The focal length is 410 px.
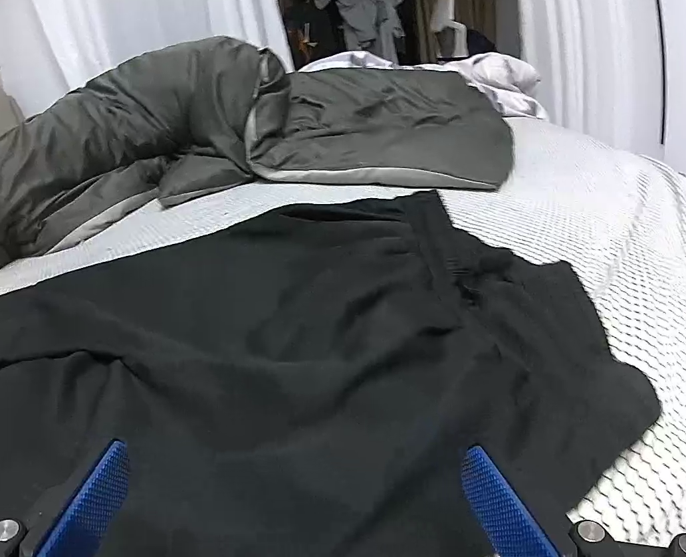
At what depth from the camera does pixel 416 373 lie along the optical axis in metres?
0.216

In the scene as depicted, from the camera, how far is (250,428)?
20.5 centimetres

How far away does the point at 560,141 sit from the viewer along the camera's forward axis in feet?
2.760

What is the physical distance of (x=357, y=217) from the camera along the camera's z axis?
450 mm

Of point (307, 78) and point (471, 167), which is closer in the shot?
point (471, 167)

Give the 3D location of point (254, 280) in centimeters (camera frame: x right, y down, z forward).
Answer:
(-8.3, 0.1, 37.9)

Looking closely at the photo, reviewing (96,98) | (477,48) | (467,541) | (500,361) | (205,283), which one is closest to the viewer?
(467,541)

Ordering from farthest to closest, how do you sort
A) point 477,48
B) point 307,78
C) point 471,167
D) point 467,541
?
point 477,48 > point 307,78 > point 471,167 > point 467,541

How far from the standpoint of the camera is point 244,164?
32.33 inches

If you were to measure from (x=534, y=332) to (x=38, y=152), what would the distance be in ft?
3.123

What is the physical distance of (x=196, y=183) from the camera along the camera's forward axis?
80.1 cm

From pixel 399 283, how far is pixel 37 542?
28.8 cm

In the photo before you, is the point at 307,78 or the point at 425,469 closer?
the point at 425,469

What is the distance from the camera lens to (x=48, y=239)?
0.706 m

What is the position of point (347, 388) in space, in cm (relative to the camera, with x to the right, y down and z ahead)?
(0.3, 5.8, 21.3)

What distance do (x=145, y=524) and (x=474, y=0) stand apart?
4.923m

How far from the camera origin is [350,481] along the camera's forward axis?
0.158 meters

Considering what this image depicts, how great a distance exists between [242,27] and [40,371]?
1886mm

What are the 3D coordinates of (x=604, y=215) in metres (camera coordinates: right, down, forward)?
(0.358, -0.095, 0.470)

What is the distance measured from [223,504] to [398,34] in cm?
446.0

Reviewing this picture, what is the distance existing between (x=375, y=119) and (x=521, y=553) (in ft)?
3.065

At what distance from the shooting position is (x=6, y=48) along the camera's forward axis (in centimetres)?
147.8

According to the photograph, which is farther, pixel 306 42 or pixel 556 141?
pixel 306 42
